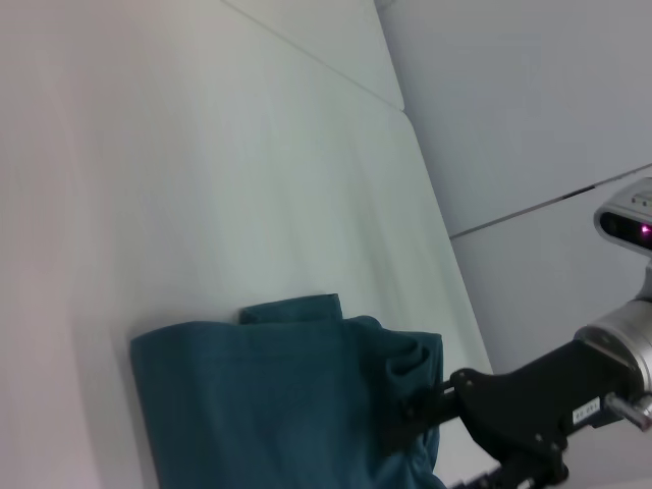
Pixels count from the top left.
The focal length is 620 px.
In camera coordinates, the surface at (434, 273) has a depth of 81 centimeters.
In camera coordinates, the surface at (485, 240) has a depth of 91 centimeters.
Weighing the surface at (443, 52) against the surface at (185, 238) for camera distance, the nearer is the surface at (185, 238).
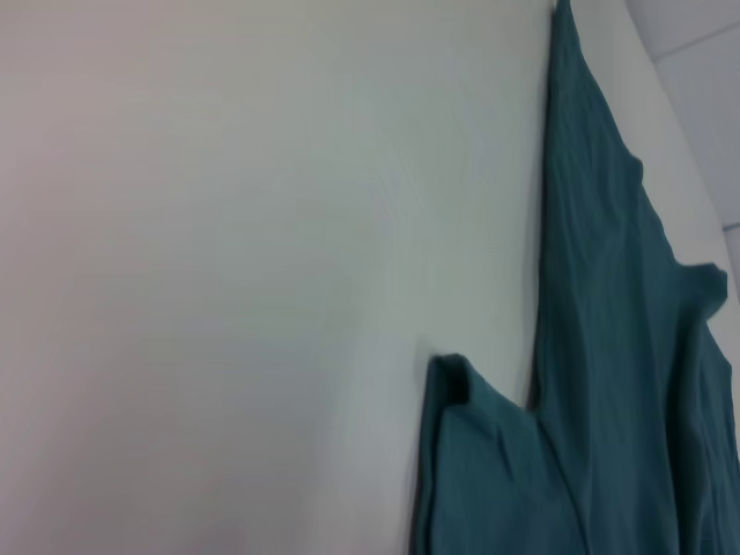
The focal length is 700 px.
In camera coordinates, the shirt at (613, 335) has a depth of 43 centimeters.
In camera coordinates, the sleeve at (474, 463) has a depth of 24 centimeters.
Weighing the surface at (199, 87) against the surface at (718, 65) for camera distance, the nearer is the surface at (199, 87).
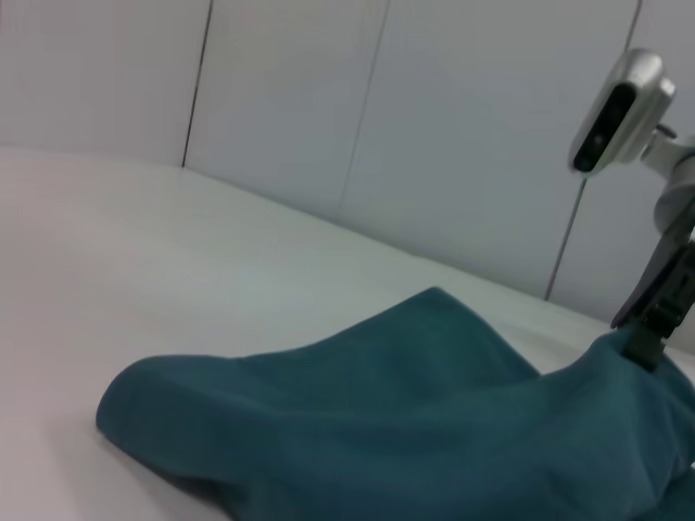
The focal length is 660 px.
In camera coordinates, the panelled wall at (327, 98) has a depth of 114 centimeters.
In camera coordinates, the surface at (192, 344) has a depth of 45 centimeters.
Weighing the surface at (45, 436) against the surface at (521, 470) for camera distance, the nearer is the surface at (521, 470).
